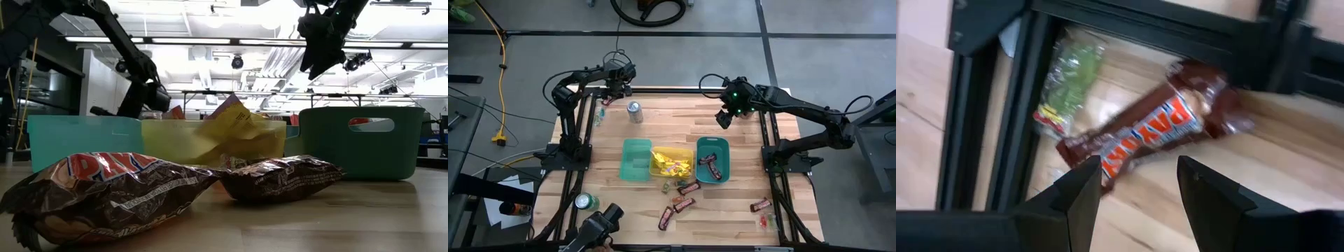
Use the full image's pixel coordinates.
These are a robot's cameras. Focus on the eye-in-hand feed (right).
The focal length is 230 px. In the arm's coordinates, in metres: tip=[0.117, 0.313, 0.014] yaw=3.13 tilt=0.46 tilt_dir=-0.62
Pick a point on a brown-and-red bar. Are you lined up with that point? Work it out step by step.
Brown-and-red bar: pixel (1151, 133)
Where the gripper would land: (1152, 159)
Offset right in the image ≈ 0.003 m
Offset up in the image ≈ 0.016 m
Image right, in the arm's axes = (cos(yaw), sin(yaw)) = (cos(3.13), sin(3.13)) = (-1.000, 0.012)
Image up, in the arm's axes = (-sin(yaw), cos(yaw)) = (-0.012, -1.000)
Move = offset right × image right + offset up × image up = 0.003 × (-1.000, 0.012) + 0.016 × (-0.012, -1.000) = (-0.003, -0.016) m
New position = tip + move = (0.117, 0.313) + (-0.003, -0.016) = (0.114, 0.297) m
Length of the move = √((-0.003)² + (-0.016)²) = 0.016 m
Lined up (within 0.02 m)? 0.016 < 0.02, so yes
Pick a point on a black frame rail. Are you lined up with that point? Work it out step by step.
Black frame rail: pixel (973, 120)
Where the gripper would land: (1152, 159)
Offset right in the image ≈ -0.136 m
Offset up in the image ≈ 0.020 m
Image right, in the arm's axes = (cos(yaw), sin(yaw)) = (cos(3.13), sin(3.13)) = (-1.000, 0.012)
Image up, in the arm's axes = (-sin(yaw), cos(yaw)) = (-0.012, -1.000)
Move = offset right × image right + offset up × image up = -0.136 × (-1.000, 0.012) + 0.020 × (-0.012, -1.000) = (0.136, -0.022) m
New position = tip + move = (0.117, 0.313) + (0.136, -0.022) = (0.253, 0.291) m
Length of the move = √(0.136² + (-0.022)²) = 0.138 m
Lined up (within 0.02 m)? 0.138 ≥ 0.02, so no
